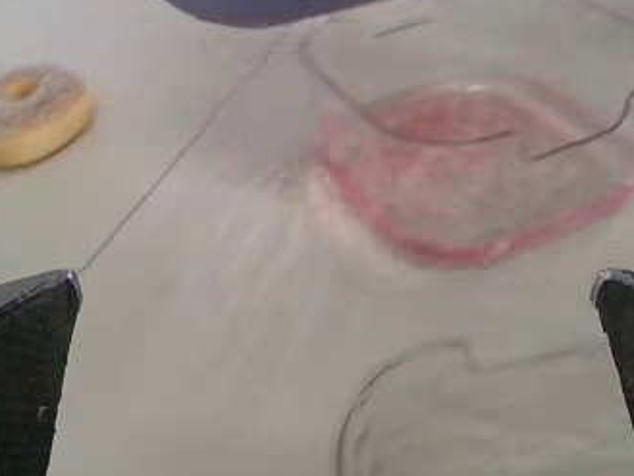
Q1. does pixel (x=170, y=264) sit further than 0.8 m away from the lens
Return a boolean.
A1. False

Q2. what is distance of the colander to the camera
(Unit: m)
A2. Not in this picture.

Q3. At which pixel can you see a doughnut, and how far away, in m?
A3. (x=27, y=114), 0.451 m

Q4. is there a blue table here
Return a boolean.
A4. False

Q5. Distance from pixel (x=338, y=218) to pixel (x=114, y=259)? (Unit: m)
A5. 0.116

